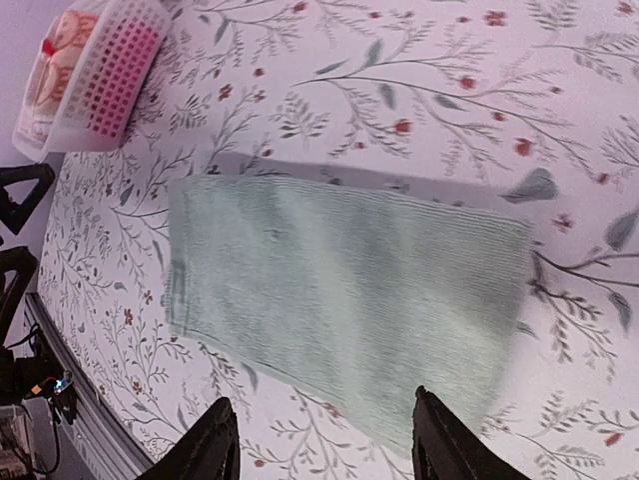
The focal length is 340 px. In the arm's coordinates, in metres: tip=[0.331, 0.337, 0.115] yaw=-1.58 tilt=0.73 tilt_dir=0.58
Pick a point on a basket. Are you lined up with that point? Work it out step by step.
Basket: at (132, 27)
Where the gripper would land if it went straight down: (399, 356)
Offset right in the picture: about -0.259 m
Offset up in the picture: about 0.327 m
Picture right, in the arm's axes = (cos(yaw), sin(yaw)) = (cos(-1.58), sin(-1.58)) = (-0.009, -1.000)
Picture up, in the arm's axes = (-sin(yaw), cos(yaw)) = (1.000, -0.009)
Move = offset right * picture right + offset up * picture up = -0.259 * (-0.009, -1.000) + 0.327 * (1.000, -0.009) = (0.329, 0.256) m
Target = tip + move = (0.331, 0.337) + (0.329, 0.256) = (0.660, 0.593) m
Length of the move = sqrt(0.329^2 + 0.256^2) = 0.417 m
Lined up (within 0.02 m)? 0.417 >= 0.02, so no
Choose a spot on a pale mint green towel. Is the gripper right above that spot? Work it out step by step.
Pale mint green towel: at (362, 297)
Where the gripper would land if it went straight down: (399, 356)
Offset right in the picture: about -0.022 m
Offset up in the picture: about 0.033 m
Picture right, in the arm's axes = (cos(yaw), sin(yaw)) = (cos(-1.58), sin(-1.58)) = (-0.009, -1.000)
Picture up, in the arm's axes = (-sin(yaw), cos(yaw)) = (1.000, -0.009)
Move = offset right * picture right + offset up * picture up = -0.022 * (-0.009, -1.000) + 0.033 * (1.000, -0.009) = (0.033, 0.022) m
Target = tip + move = (0.331, 0.337) + (0.033, 0.022) = (0.364, 0.359) m
Length of the move = sqrt(0.033^2 + 0.022^2) = 0.040 m
Lined up (within 0.02 m)? 0.040 >= 0.02, so no
